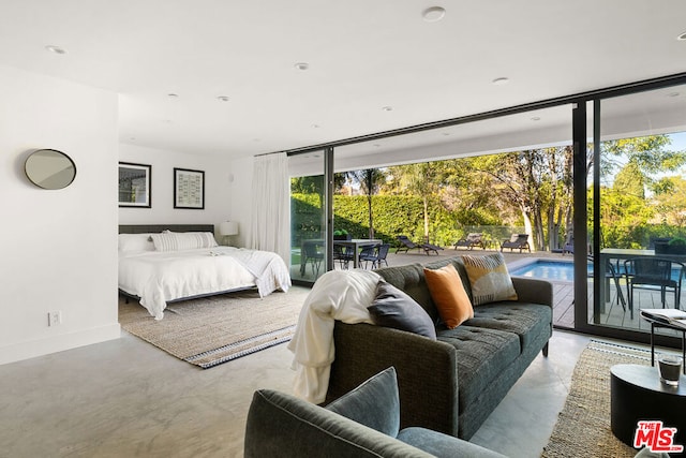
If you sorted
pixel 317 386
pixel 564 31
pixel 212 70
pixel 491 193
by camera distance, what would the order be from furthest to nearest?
pixel 491 193 > pixel 212 70 > pixel 564 31 > pixel 317 386

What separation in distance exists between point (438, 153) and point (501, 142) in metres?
0.97

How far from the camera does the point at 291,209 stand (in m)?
6.66

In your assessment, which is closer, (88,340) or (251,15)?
(251,15)

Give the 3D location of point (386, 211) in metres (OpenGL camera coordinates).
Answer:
(1.30, 0.51, -10.87)

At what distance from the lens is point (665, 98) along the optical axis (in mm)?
3352

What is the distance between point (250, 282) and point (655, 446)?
4.75 meters

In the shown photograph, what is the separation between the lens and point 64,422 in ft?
6.96

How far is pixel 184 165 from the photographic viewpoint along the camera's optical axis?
696cm

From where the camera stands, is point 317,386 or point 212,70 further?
point 212,70

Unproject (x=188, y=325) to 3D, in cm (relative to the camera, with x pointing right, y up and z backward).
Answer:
(-172, -107, -402)

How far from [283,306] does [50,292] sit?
253cm

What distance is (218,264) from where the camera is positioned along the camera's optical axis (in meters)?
5.02

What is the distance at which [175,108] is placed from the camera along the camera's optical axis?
4273mm

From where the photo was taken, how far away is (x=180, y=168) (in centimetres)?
688

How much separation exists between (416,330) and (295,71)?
2.45m

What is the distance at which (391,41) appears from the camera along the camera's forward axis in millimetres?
2652

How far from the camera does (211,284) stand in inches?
193

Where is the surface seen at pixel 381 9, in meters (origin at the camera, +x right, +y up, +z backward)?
(0.24, 1.36, -2.25)

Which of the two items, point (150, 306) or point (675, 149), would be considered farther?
point (150, 306)

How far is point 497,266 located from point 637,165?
5.74 feet

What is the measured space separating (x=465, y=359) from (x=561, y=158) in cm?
934

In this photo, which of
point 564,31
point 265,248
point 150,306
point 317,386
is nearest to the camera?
point 317,386
